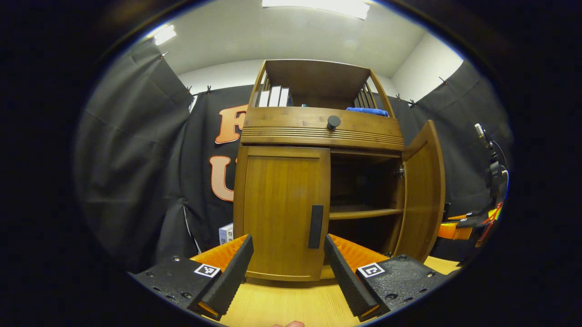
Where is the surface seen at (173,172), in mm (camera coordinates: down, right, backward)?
(45, -796, -777)

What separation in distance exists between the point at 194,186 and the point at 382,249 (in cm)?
115.8

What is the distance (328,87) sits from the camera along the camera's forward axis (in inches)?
31.41

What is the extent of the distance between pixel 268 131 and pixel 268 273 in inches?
20.84

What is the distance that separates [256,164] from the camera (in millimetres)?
413

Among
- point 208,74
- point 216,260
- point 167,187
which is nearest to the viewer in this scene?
point 216,260

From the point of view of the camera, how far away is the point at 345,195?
71.3 cm

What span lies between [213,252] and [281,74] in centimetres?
92.7

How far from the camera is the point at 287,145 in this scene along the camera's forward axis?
0.428 metres

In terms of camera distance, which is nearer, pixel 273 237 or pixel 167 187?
pixel 273 237

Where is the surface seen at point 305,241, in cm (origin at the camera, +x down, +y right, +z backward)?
(24.6, 4.8, -36.7)

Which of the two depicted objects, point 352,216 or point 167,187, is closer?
point 352,216

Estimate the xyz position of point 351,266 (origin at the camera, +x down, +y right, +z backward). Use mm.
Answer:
(86, 48, -78)

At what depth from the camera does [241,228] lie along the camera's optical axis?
379 mm

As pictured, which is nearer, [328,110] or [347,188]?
[328,110]

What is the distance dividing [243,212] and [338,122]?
40.3 cm

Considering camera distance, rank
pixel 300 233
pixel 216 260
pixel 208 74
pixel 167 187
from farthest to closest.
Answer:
pixel 208 74 > pixel 167 187 > pixel 300 233 > pixel 216 260

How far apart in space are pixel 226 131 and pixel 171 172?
0.511 m

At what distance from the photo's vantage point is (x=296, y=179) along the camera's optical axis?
39.9 centimetres

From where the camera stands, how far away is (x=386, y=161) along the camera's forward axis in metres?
0.470

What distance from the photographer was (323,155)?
40.8 centimetres

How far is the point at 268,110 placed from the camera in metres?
0.452

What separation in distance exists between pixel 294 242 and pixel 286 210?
0.370ft
